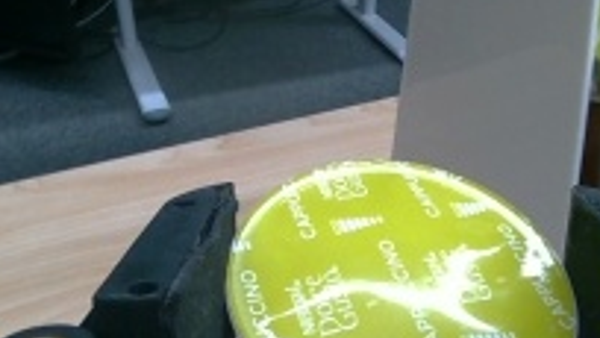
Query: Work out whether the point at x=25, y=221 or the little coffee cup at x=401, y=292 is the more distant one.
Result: point at x=25, y=221
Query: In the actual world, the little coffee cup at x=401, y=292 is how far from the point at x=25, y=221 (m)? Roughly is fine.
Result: 0.36
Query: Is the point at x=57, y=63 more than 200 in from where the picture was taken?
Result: No
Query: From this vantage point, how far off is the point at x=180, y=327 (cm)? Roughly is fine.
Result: 7
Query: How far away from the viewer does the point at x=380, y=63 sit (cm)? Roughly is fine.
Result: 184
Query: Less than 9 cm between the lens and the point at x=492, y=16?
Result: No
